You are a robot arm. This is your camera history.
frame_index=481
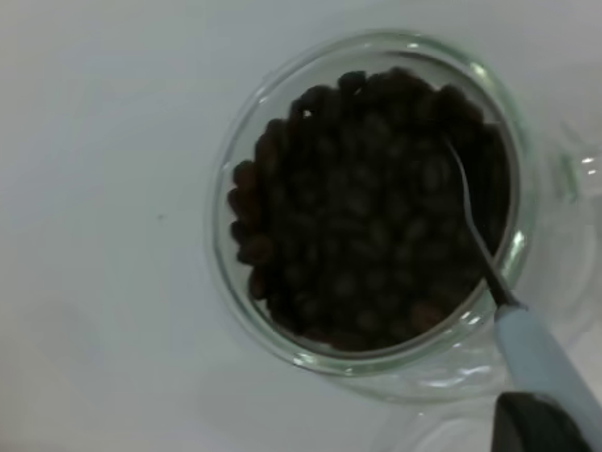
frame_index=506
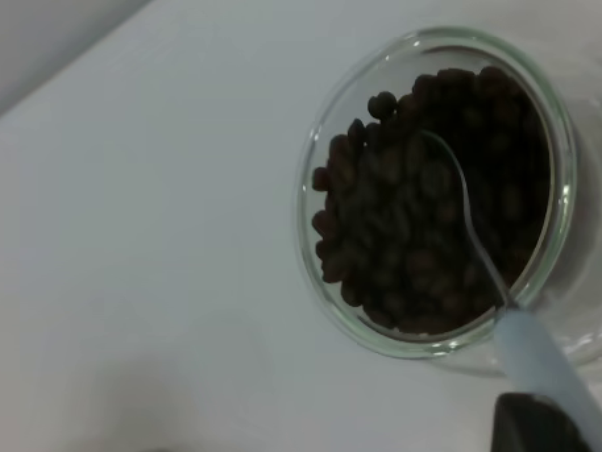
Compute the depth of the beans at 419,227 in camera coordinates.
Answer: 22.6 cm
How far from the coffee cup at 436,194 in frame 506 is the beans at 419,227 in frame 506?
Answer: 1.0 cm
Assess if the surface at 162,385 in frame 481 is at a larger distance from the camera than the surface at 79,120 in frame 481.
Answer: No
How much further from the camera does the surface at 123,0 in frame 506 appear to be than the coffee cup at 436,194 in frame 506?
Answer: 23.6 cm
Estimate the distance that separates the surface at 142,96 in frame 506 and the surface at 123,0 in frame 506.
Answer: 6.4 cm
